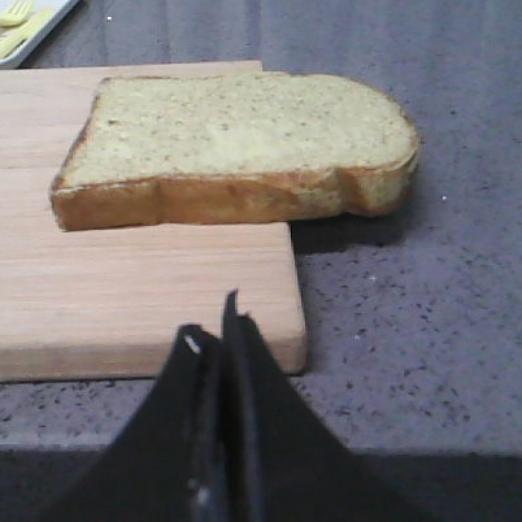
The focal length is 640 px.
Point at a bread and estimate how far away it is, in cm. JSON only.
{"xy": [236, 146], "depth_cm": 25.7}
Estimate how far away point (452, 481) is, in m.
0.175
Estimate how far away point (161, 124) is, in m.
0.279
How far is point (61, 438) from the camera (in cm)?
17.9
